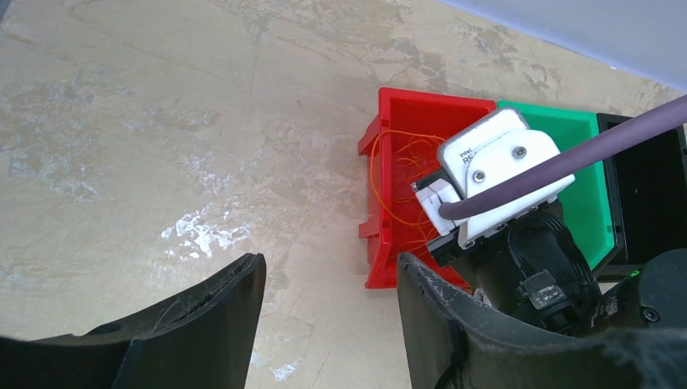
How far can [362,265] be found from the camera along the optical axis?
36.9cm

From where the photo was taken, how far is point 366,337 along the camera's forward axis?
14.00 inches

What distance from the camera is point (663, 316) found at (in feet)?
0.376

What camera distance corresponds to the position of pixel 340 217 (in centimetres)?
37.3

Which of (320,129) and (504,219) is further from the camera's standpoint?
(320,129)

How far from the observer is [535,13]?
0.461 m

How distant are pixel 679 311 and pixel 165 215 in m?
0.355

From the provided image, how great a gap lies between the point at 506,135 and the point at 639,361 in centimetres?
14.0

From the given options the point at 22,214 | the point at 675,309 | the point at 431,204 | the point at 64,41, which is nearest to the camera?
the point at 675,309

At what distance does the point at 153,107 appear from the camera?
35.3 centimetres

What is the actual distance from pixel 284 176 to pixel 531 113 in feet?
0.842

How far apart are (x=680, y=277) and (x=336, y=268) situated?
0.902 ft

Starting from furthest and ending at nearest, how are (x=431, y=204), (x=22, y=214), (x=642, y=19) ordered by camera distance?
1. (x=642, y=19)
2. (x=22, y=214)
3. (x=431, y=204)

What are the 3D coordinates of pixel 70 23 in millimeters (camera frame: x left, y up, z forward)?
(264, 166, 351)

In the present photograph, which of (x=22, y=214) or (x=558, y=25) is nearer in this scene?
(x=22, y=214)

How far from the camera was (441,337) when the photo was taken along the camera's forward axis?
0.080 metres

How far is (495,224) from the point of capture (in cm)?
17.2

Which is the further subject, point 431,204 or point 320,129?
point 320,129

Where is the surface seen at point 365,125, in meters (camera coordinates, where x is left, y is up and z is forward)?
(-0.024, 0.076, 0.399)

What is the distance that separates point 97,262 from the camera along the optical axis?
317 millimetres

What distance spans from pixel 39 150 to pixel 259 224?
0.673ft

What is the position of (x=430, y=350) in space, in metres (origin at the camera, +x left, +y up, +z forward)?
(-0.022, -0.040, 0.090)

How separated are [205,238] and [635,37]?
586 mm
